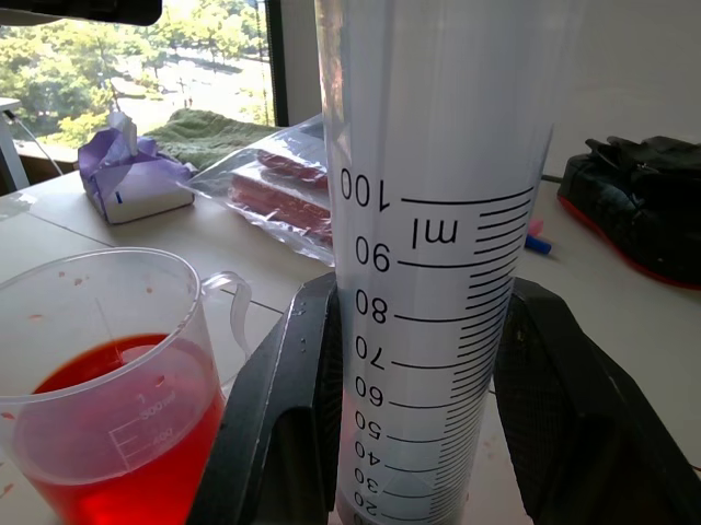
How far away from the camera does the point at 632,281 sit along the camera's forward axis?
1.235ft

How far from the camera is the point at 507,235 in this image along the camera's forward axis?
0.066 meters

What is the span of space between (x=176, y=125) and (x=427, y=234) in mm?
729

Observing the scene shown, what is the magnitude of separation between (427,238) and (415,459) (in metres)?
0.050

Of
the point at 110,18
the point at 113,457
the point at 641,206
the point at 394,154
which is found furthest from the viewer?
the point at 641,206

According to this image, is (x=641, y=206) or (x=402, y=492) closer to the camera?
(x=402, y=492)

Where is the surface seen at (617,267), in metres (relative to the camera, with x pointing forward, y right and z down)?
(0.394, 0.250, 0.007)

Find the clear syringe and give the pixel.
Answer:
(438,219)

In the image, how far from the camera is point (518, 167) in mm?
62

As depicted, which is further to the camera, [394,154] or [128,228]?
[128,228]

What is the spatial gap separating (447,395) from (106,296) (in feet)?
0.659

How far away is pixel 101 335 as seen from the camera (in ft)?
0.753

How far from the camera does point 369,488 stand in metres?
0.094

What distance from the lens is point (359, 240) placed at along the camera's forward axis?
69 mm

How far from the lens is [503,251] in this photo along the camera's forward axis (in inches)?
2.65

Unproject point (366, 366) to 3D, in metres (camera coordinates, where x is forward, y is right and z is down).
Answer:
(0.080, 0.004, 0.020)

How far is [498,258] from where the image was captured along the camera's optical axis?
0.221ft

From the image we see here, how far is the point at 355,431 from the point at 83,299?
0.610 ft
